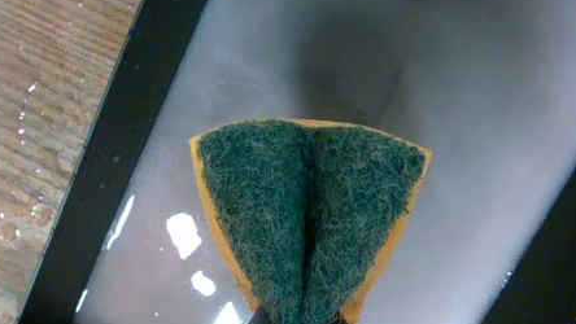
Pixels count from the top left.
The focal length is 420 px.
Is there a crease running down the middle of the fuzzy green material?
Yes, there is.

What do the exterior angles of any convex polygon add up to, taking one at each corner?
360 degrees

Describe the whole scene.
A sponge with a dark green scouring side and an orange edge is pinched at the bottom of the view, so it fans out toward the top. Behind it is a shiny grey surface with bright reflections and a black border. A brown, wood-like surface with wet-looking spots shows at the upper left.

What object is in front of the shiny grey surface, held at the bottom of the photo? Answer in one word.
Sponge

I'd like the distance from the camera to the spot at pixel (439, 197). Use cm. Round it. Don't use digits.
Eighteen centimetres

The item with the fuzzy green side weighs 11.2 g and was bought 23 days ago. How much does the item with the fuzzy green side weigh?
11.2 g

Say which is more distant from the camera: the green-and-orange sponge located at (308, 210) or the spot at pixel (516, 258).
The spot at pixel (516, 258)

